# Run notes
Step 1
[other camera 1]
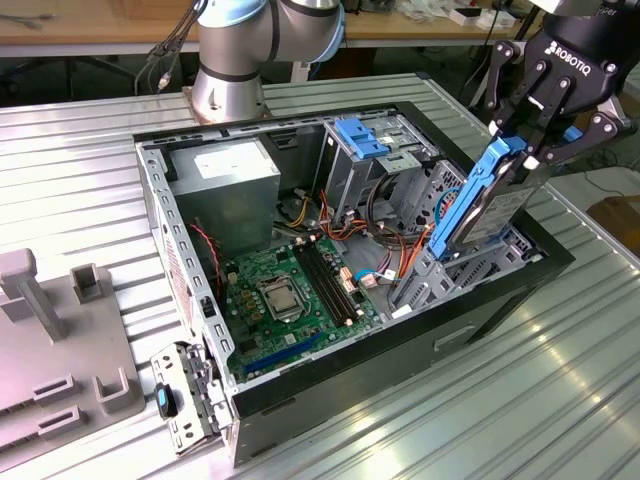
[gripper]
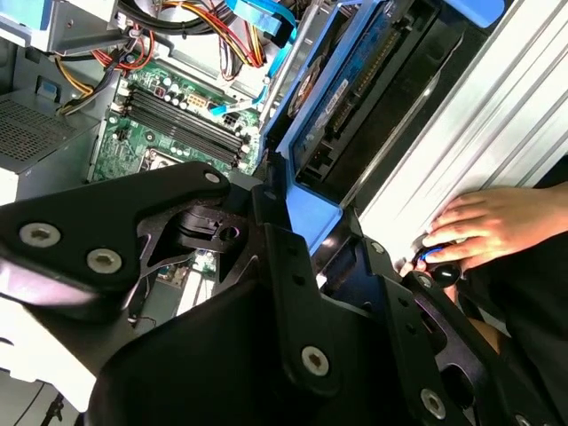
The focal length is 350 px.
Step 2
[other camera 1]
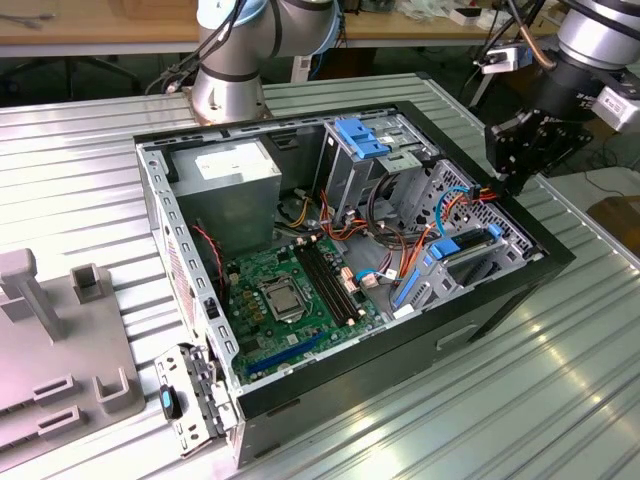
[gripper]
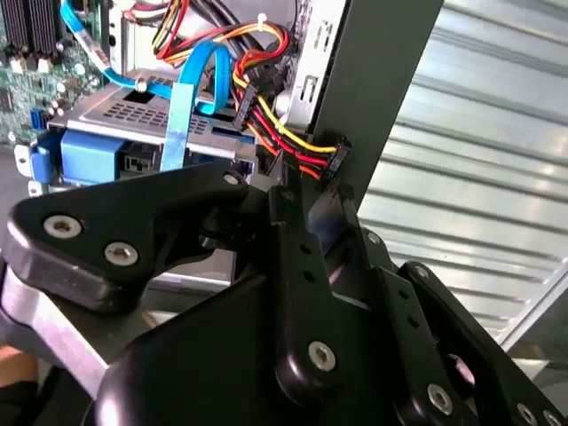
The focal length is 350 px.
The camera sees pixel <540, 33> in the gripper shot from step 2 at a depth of 299 mm.
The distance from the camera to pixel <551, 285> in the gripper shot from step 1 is 504 mm.
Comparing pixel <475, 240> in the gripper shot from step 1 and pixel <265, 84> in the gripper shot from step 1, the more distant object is pixel <475, 240> in the gripper shot from step 1.
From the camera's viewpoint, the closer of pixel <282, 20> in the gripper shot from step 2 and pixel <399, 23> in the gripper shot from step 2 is pixel <399, 23> in the gripper shot from step 2.
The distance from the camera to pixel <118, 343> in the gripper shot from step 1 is 63 mm.
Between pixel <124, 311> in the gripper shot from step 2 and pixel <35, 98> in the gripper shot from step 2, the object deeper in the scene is pixel <35, 98> in the gripper shot from step 2.
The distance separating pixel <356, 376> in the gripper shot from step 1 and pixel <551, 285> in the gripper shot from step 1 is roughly 576 mm.
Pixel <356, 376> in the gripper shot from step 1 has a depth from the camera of 73 mm.
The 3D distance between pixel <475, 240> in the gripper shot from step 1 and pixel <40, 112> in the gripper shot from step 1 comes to 520 mm.
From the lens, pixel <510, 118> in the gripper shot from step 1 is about 415 mm away.
